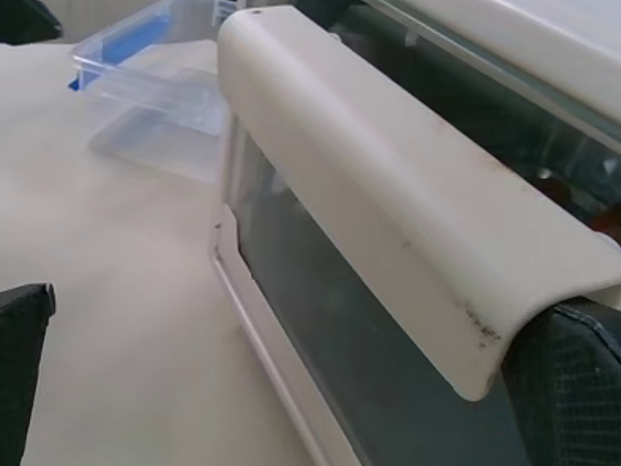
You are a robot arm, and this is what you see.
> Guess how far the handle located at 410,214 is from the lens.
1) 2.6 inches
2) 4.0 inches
2) 4.0 inches
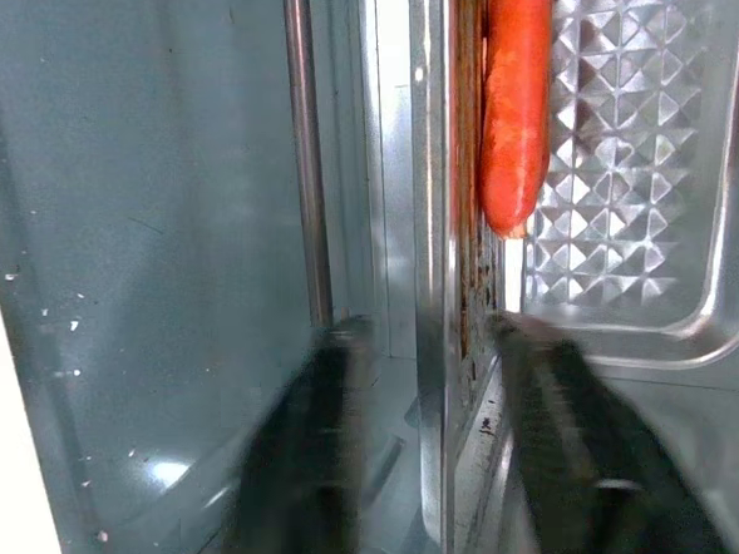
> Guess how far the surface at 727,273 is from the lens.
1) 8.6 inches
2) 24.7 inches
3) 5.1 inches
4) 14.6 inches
1) 8.6 inches
